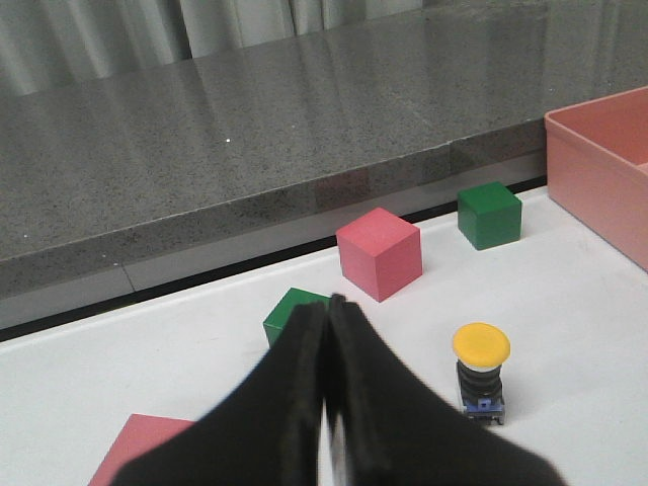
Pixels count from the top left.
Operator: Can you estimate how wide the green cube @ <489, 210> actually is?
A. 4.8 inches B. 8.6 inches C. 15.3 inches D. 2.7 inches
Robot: D.
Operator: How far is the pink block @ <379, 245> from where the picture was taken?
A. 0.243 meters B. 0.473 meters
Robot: B.
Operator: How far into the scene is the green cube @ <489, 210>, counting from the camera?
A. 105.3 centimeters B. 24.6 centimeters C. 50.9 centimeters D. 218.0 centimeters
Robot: C.
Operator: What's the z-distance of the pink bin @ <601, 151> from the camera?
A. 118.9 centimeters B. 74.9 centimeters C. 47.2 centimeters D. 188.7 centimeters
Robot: C.
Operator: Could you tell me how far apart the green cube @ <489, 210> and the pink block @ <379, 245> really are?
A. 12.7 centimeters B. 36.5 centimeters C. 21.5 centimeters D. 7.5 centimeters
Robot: A.
